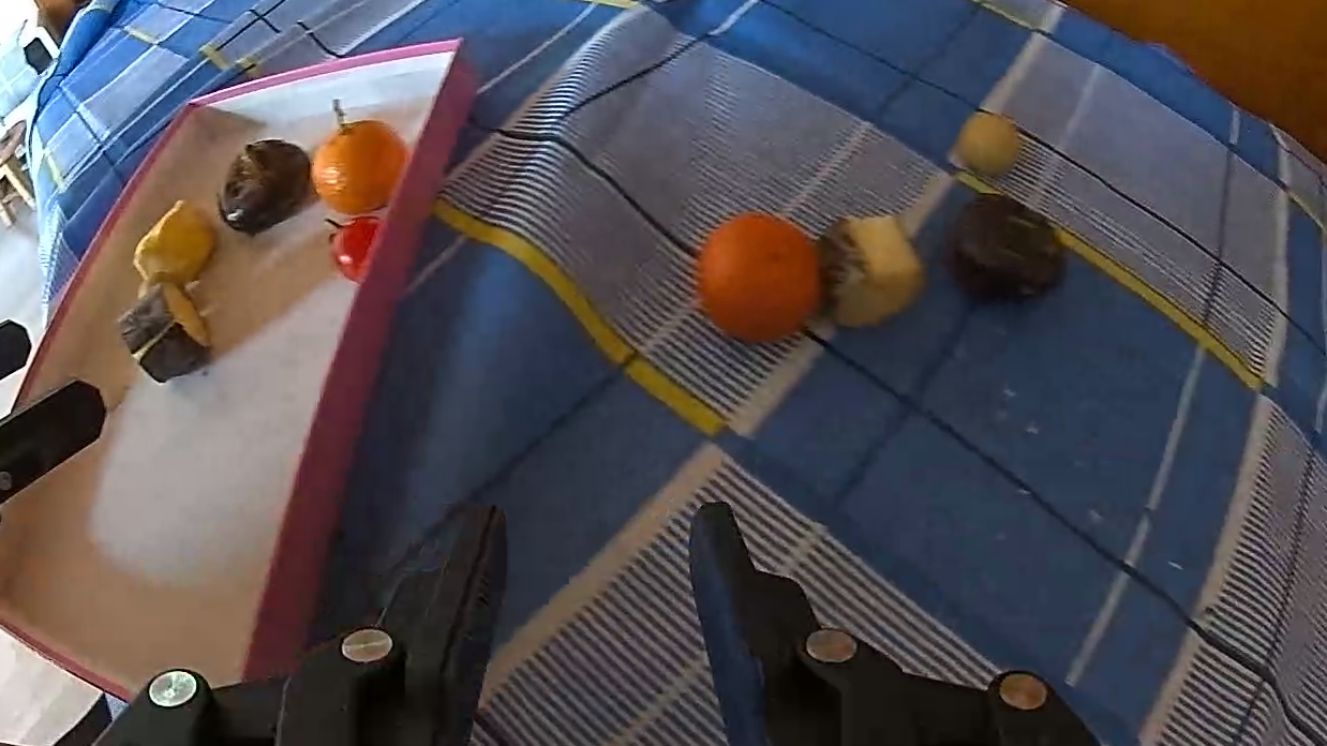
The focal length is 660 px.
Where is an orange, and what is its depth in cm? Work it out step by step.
Pixel: (757, 275)
Edge pixels: (759, 212), (759, 340)
Apparent size = 340 - 212 = 128 px
Real size ~ 3.9 cm
Depth = focal length * real size / apparent size = 660 * 3.9 / 128 = 20.1 cm
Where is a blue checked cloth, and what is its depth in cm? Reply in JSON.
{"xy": [1096, 517], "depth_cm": 15.9}
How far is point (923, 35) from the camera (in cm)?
28.8
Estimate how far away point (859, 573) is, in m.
0.167
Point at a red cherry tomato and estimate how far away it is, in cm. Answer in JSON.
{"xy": [352, 241], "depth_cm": 23.1}
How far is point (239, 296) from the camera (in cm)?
25.7
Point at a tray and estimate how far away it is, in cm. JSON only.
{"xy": [173, 546], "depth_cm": 19.7}
